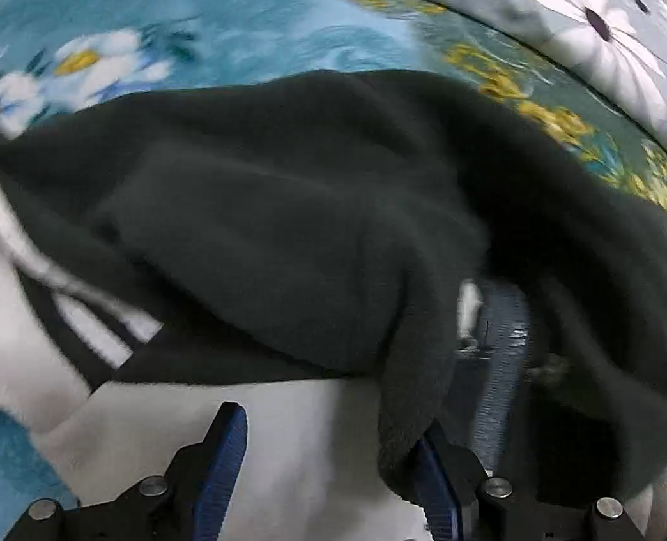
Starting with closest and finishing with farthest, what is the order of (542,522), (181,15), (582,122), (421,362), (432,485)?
(542,522)
(432,485)
(421,362)
(181,15)
(582,122)

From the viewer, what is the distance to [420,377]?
0.353ft

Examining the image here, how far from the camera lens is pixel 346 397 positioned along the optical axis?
13.6cm

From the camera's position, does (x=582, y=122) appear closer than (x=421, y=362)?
No

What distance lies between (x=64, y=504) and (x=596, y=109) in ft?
1.516

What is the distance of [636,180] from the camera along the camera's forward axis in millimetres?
260

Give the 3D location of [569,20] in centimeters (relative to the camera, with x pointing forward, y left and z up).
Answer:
(25.4, -21.3, 23.0)

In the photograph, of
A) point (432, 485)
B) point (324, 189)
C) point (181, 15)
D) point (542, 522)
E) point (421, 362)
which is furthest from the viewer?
point (181, 15)

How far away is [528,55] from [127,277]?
34.0 centimetres

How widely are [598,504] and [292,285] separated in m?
0.107

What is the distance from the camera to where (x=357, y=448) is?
134 millimetres

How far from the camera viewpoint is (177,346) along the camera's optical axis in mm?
131

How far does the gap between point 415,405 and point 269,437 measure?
5.6cm

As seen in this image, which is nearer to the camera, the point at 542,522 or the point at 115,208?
the point at 542,522

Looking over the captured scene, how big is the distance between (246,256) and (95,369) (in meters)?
0.071

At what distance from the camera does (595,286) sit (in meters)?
0.132

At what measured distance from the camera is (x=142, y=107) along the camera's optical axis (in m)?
0.138

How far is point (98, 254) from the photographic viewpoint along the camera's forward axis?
4.82 inches

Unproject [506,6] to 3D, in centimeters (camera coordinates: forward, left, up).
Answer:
(25.4, -14.6, 22.7)

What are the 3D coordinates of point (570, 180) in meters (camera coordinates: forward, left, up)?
(0.132, -0.093, 0.037)

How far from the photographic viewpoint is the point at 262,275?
0.124 meters

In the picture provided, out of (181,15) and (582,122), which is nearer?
(181,15)

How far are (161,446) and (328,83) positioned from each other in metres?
0.149
